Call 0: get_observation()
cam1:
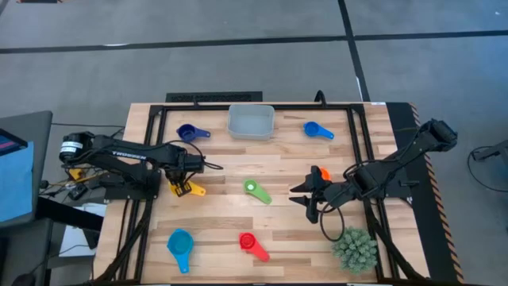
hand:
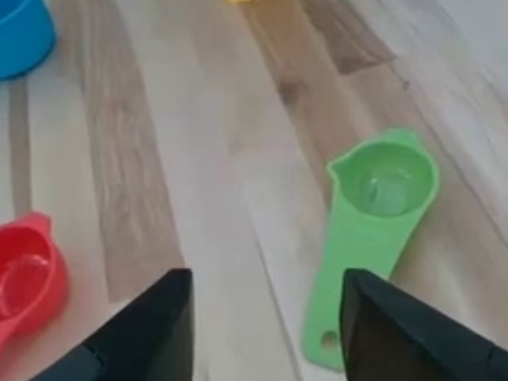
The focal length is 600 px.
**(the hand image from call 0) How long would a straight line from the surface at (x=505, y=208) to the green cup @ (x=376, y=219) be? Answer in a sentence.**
The direct distance between the surface at (x=505, y=208) and the green cup @ (x=376, y=219) works out to 75 mm.

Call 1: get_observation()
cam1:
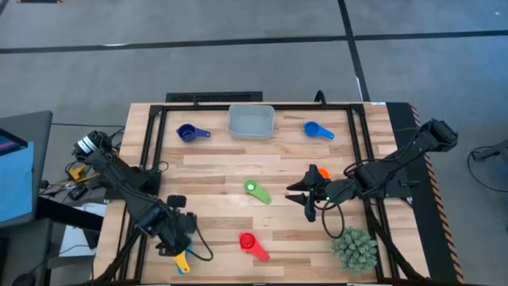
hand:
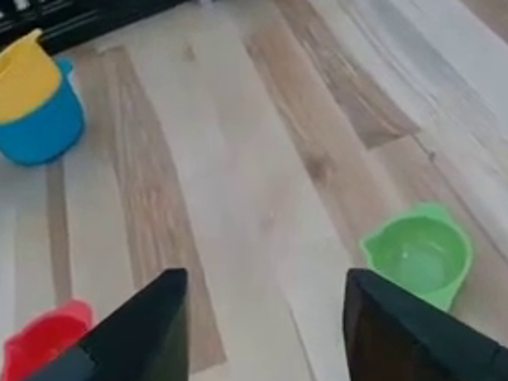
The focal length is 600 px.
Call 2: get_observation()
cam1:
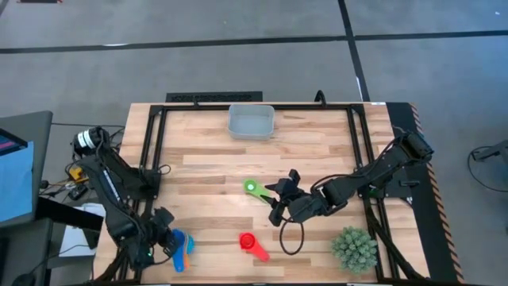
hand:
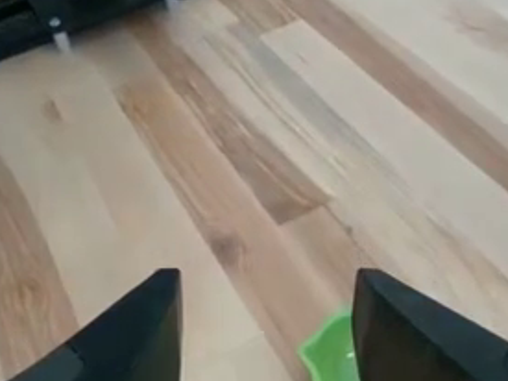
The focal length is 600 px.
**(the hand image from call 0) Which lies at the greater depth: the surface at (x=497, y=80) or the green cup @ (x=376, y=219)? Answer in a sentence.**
Ranking the surface at (x=497, y=80) and the green cup @ (x=376, y=219) by depth, the farther comes out as the surface at (x=497, y=80).

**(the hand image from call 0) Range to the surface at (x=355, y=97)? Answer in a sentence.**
The estimated depth of the surface at (x=355, y=97) from the camera is 394 mm.

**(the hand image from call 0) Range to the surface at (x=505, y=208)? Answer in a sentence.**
From where the picture was taken, the surface at (x=505, y=208) is about 328 mm away.

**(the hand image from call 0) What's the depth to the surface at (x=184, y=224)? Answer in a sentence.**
The surface at (x=184, y=224) lies at roughly 355 mm from the camera.

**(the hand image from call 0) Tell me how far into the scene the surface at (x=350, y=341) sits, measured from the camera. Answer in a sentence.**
Relative to the camera, the surface at (x=350, y=341) sits at a depth of 99 mm.

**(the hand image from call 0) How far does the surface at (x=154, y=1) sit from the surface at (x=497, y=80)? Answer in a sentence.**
The distance of the surface at (x=497, y=80) from the surface at (x=154, y=1) is about 277 mm.

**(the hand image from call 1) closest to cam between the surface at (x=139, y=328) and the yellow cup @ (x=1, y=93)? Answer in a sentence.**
Of the surface at (x=139, y=328) and the yellow cup @ (x=1, y=93), the one in front from the camera's view is the surface at (x=139, y=328).

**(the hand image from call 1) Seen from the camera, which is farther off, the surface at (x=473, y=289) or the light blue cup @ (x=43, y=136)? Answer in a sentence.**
Of the surface at (x=473, y=289) and the light blue cup @ (x=43, y=136), the one with the larger depth is the light blue cup @ (x=43, y=136).

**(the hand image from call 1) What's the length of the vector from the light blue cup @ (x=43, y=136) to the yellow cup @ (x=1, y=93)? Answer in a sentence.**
The distance separating the light blue cup @ (x=43, y=136) and the yellow cup @ (x=1, y=93) is roughly 46 mm.

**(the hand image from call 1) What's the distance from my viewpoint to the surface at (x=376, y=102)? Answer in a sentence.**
Along the camera's viewing axis, the surface at (x=376, y=102) is 448 mm out.

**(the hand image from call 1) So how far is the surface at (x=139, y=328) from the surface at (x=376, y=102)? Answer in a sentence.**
The distance from the surface at (x=139, y=328) to the surface at (x=376, y=102) is 392 mm.

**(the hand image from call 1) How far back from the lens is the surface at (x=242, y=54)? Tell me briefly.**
The surface at (x=242, y=54) is at a depth of 528 mm.

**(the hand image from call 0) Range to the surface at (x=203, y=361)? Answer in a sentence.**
The distance from the camera to the surface at (x=203, y=361) is 301 mm.

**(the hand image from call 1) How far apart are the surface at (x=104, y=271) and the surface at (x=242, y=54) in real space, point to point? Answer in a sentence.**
A straight line from the surface at (x=104, y=271) to the surface at (x=242, y=54) would be 233 mm long.

